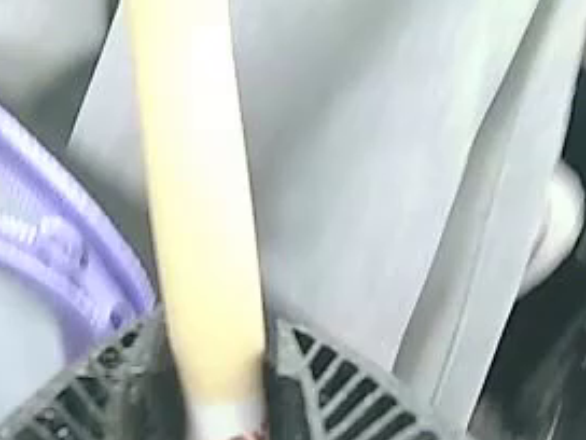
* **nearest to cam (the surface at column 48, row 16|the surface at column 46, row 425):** The surface at column 46, row 425
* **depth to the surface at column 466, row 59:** 21.3 inches
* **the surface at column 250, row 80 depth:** 23.7 inches
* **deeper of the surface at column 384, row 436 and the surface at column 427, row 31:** The surface at column 427, row 31
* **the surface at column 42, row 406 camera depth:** 4.2 inches
